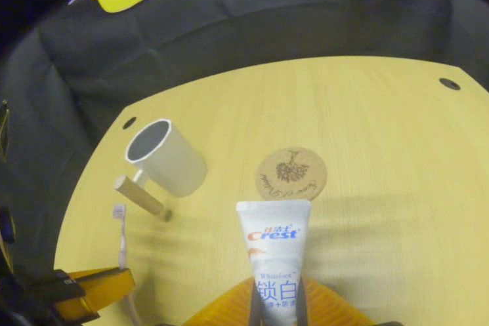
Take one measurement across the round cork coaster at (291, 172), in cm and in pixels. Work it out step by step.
Physical size ≈ 9.2 cm
Opposite edges: (256, 173), (326, 173)
Size in pixels = 326 - 256 = 70 px
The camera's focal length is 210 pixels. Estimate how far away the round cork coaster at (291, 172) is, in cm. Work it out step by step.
Distance from the camera = focal length · physical size / size in pixels = 210 · 9.2 / 70 = 27.6 cm
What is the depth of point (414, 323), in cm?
14.1
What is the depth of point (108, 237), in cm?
28.4
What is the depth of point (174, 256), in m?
0.240
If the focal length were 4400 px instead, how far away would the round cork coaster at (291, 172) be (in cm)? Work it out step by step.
Distance from the camera = focal length · physical size / size in pixels = 4400 · 9.2 / 70 = 578.3 cm
